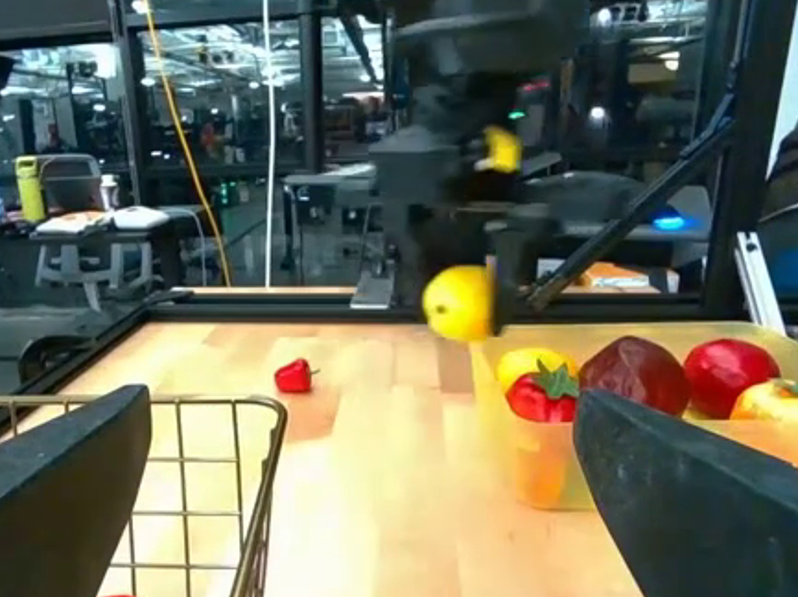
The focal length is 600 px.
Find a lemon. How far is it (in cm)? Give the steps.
Location: (454, 301)
Edge pixels: (457, 266), (457, 339)
Apparent size = 339 - 266 = 73 px
Real size: about 4.6 cm
Distance = focal length * real size / apparent size = 600 * 4.6 / 73 = 37.8 cm
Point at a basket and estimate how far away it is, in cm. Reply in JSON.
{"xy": [188, 564], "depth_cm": 33.9}
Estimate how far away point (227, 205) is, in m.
3.494
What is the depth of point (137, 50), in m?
3.171
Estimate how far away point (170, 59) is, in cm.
328.1
